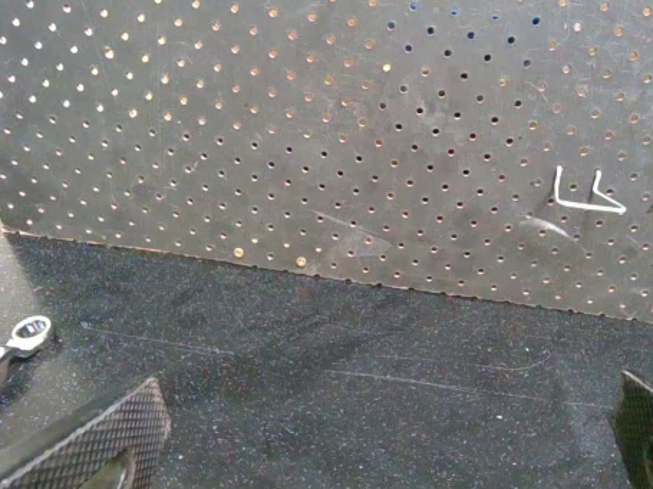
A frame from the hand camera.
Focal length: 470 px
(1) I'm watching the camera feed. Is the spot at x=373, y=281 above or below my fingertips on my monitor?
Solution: Above.
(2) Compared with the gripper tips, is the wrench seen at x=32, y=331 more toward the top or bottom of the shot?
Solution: Top.
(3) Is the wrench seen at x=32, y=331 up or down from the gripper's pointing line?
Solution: Down.
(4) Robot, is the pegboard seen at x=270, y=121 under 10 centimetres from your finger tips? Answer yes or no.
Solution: No.
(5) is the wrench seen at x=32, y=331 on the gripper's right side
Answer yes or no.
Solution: No.
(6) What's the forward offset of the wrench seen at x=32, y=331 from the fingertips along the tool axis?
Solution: 6.0 inches.
